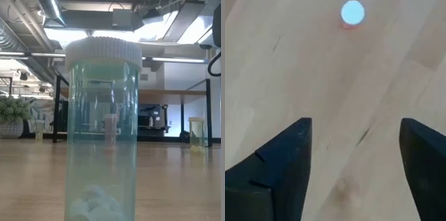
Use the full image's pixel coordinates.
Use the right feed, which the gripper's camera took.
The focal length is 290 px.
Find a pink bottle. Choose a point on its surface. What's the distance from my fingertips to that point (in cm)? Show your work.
Where the fingertips would meet: pixel (354, 136), depth ≈ 11.0 cm
Pink bottle: pixel (352, 13), depth ≈ 33.4 cm
Forward = object depth − fingertip depth = 33.4 − 11.0 = 22.4 cm
Right of the fingertips ≈ 1.8 cm
Down from the fingertips ≈ -10.2 cm
Distance = √(forward² + right² + down²) = √(22.4² + 1.8² + (-10.2)²) = 24.7 cm
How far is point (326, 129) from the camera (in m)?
0.405
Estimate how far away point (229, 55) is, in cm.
39.1
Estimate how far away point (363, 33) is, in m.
0.396
